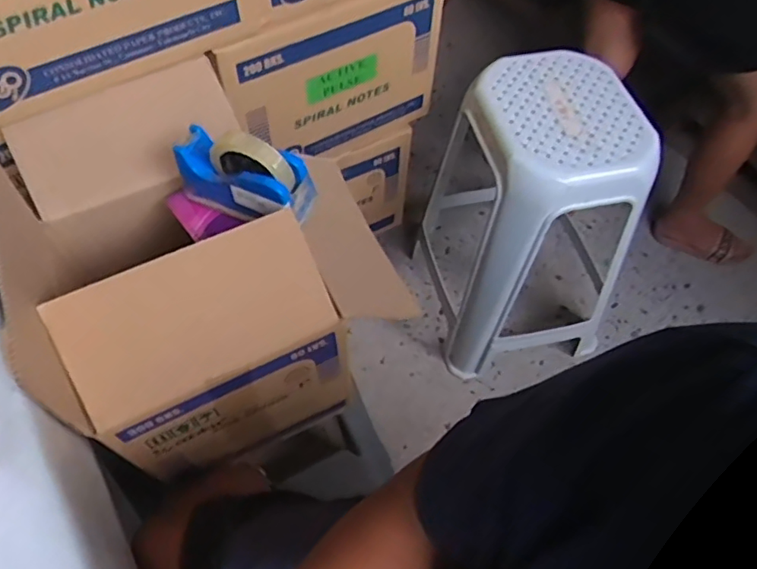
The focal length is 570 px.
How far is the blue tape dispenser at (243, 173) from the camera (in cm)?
67.7
